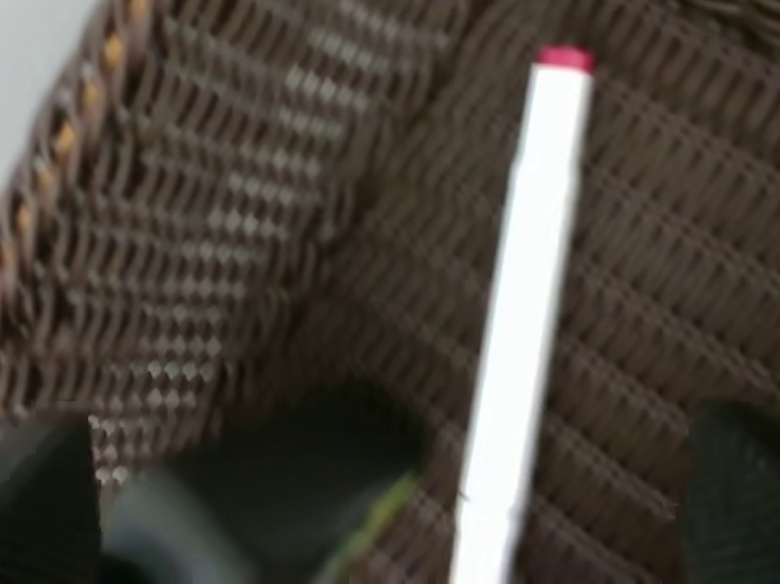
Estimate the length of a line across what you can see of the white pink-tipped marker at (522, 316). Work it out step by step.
Actual size ≈ 1.7 cm
Edge pixels: (489, 311), (556, 322)
Size in the image = sqrt((556 - 489)^2 + (322 - 311)^2) = 68 px
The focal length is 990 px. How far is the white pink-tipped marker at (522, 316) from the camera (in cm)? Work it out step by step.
Distance from the camera = focal length * actual size / size in the image = 990 * 1.7 / 68 = 24.8 cm
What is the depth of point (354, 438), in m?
0.26
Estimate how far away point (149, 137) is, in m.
0.23
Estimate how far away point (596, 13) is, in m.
0.26
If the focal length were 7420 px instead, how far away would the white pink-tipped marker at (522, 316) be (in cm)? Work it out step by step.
Distance from the camera = focal length * actual size / size in the image = 7420 * 1.7 / 68 = 185.5 cm
